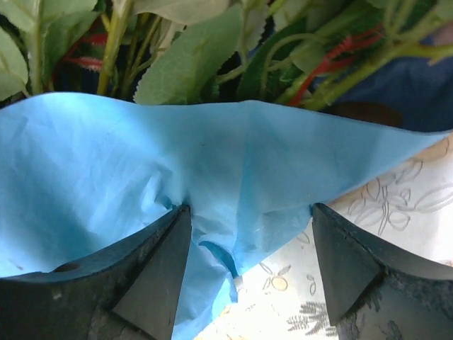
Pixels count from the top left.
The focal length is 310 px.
* **lateral correction for the crinkled blue paper at <76, 164>:** left 8.4 centimetres
* **the crinkled blue paper at <76, 164> distance to camera:** 14.5 centimetres
* **L/R of the stem at <117, 28> w.r.t. gripper:** left
* **the stem at <117, 28> ahead of fingertips along the gripper's axis:** 5.9 centimetres
